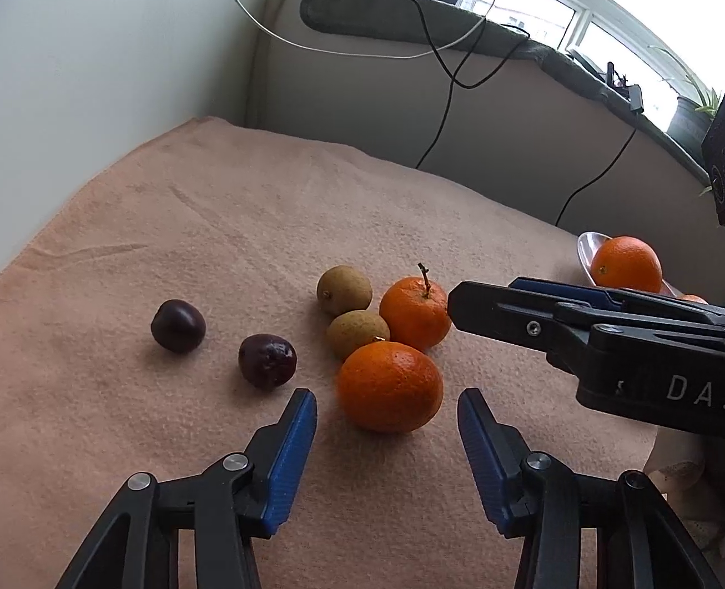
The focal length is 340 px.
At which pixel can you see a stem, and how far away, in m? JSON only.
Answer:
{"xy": [426, 280], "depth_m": 0.164}

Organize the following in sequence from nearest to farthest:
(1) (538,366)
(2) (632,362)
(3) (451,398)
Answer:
(2) (632,362)
(3) (451,398)
(1) (538,366)

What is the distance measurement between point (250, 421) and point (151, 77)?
0.927ft

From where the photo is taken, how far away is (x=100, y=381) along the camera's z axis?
0.367ft

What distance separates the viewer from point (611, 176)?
0.404 metres

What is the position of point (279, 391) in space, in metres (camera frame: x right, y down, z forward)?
(-0.035, 0.040, 0.136)

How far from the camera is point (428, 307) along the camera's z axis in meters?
0.158

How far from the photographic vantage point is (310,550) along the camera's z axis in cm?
9.3

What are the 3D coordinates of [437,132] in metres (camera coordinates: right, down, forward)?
(0.097, -0.218, 0.414)

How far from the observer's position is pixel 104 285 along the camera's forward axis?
146 mm

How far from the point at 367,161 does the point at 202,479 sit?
29.7 centimetres

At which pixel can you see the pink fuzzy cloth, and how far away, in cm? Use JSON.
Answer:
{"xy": [171, 228], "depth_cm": 18.7}

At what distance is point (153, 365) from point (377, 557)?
11.9 centimetres

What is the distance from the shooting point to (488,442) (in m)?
0.079

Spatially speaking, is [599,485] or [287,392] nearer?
[599,485]

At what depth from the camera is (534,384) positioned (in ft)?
0.566

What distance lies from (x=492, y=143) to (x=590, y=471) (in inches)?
16.31

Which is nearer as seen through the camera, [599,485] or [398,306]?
[599,485]

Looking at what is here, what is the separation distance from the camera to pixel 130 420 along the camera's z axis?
0.106 m
